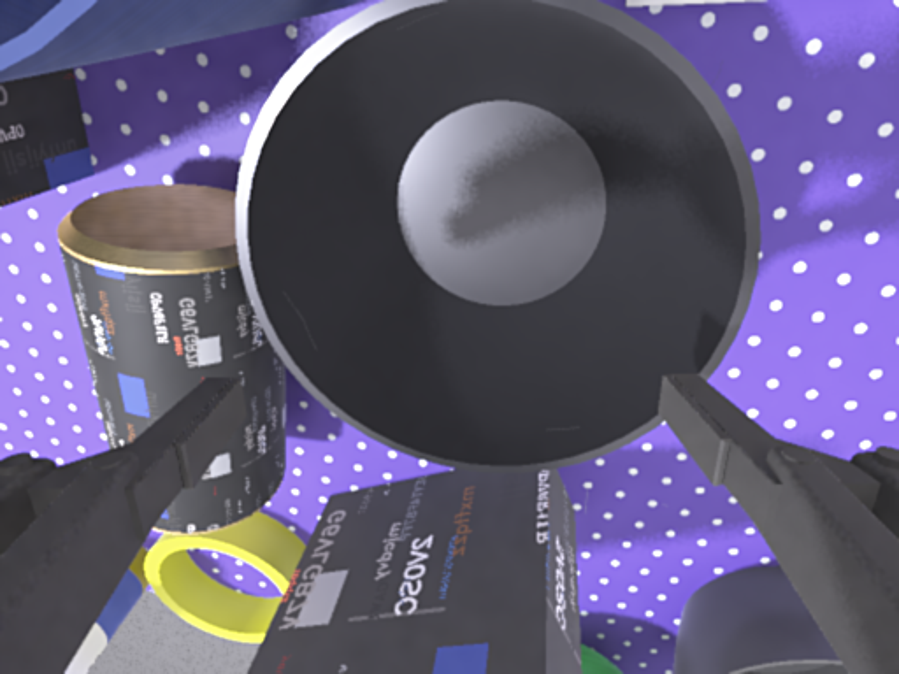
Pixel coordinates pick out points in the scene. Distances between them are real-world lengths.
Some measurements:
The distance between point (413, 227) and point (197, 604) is 10.9 in.
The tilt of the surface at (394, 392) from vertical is 18°.
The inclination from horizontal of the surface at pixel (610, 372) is 69°.
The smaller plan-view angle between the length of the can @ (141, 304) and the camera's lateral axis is 81°.
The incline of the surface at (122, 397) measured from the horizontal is 9°.
